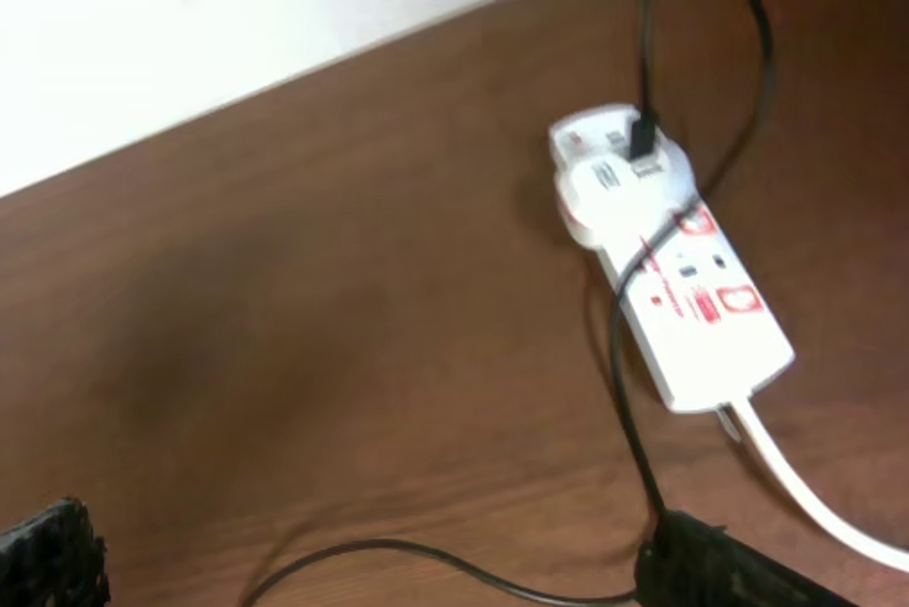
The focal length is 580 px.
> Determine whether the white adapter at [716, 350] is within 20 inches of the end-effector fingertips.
yes
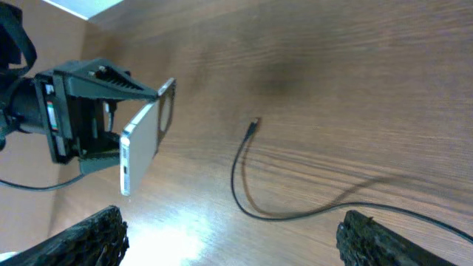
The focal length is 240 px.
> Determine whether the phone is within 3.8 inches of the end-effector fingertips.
no
